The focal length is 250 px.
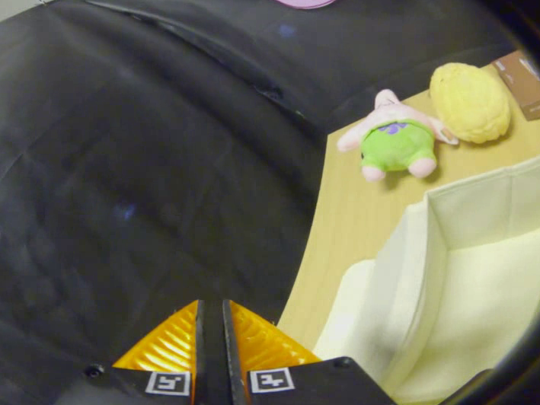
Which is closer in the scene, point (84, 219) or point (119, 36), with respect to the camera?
point (84, 219)

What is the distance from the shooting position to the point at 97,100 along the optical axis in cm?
43.0

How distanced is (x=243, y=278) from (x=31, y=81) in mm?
785

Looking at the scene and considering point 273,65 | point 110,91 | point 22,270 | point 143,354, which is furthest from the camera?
point 273,65

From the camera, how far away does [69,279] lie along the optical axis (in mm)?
325

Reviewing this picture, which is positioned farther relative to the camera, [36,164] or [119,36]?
[119,36]

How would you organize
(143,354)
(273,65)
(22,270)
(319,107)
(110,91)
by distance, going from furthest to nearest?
(319,107)
(273,65)
(110,91)
(22,270)
(143,354)

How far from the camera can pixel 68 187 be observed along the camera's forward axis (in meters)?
0.366

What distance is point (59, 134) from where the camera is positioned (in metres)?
0.368

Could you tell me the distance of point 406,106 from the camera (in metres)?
0.388

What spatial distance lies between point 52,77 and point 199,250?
2.067 feet

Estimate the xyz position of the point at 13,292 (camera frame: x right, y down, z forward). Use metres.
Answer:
(-0.456, 0.198, 0.242)

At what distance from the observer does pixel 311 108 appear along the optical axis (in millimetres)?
799

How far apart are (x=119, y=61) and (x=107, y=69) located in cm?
5.2

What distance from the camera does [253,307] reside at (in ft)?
1.737

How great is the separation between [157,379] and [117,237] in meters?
0.436

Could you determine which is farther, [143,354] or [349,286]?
[349,286]

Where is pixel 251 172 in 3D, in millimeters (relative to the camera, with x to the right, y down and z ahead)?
(-45, -87, 629)

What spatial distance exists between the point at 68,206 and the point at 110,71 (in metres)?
0.416

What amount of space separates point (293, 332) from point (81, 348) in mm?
435

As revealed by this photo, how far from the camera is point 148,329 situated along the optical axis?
0.380m

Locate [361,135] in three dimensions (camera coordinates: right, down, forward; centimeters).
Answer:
(17.8, -14.2, 43.6)

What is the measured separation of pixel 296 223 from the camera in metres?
0.670
